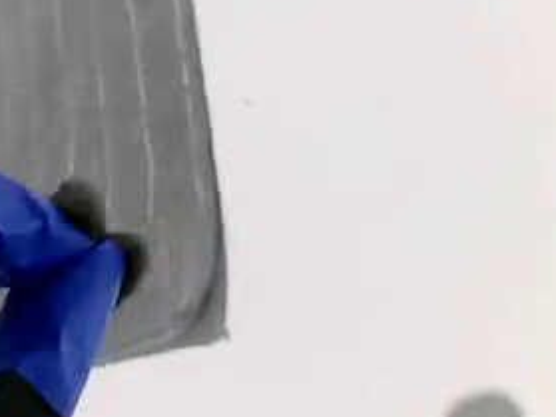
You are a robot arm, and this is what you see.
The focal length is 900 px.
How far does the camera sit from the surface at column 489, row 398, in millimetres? The depth is 228 mm.
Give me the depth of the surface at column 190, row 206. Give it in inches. It's about 12.1 in away.
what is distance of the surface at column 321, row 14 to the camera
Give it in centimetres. It's roughly 27.4 cm from the lens.
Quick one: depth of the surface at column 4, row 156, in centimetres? Around 39.8 cm.
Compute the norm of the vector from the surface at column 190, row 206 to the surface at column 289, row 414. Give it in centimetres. Estimated: 7.8 cm.
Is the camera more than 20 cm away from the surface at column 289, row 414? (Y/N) Y
